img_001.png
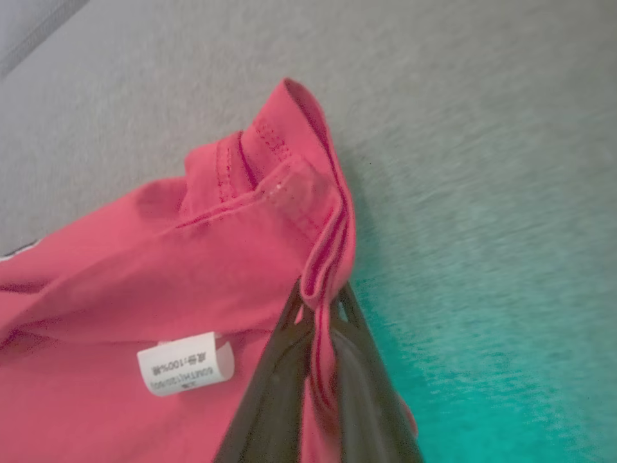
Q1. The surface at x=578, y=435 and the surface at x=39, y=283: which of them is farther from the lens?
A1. the surface at x=39, y=283

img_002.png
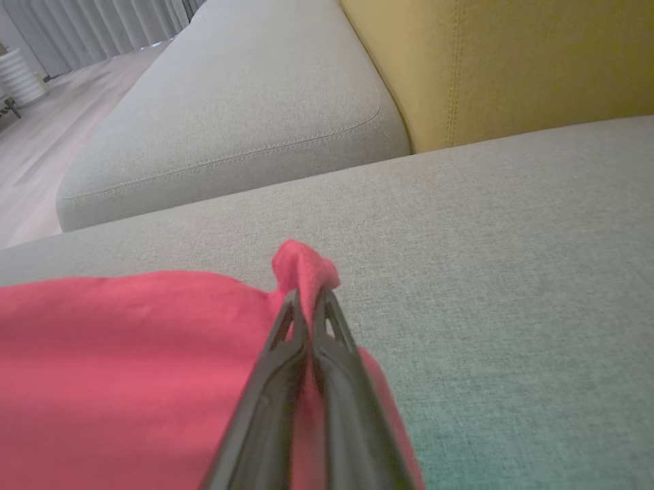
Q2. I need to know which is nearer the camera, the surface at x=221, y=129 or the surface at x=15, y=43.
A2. the surface at x=221, y=129

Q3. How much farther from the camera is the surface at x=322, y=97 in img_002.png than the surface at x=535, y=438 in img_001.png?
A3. 41.9 cm

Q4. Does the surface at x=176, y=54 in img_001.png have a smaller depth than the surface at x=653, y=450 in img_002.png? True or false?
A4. false

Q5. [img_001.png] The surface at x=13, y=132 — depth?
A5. 22.5 cm

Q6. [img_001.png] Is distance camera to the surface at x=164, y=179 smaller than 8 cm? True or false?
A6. false

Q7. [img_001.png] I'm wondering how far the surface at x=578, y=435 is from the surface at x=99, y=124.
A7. 24.1 cm

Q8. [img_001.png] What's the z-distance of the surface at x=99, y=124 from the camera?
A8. 18.0 cm

